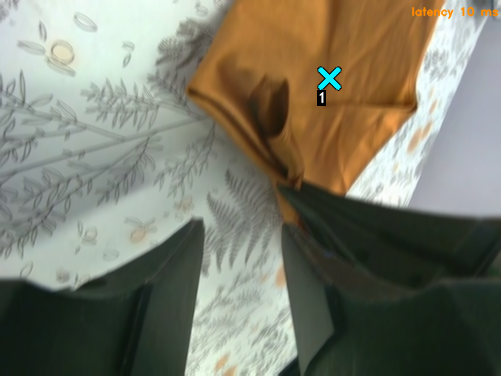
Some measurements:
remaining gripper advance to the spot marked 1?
13cm

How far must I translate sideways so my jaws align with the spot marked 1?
right: 6cm

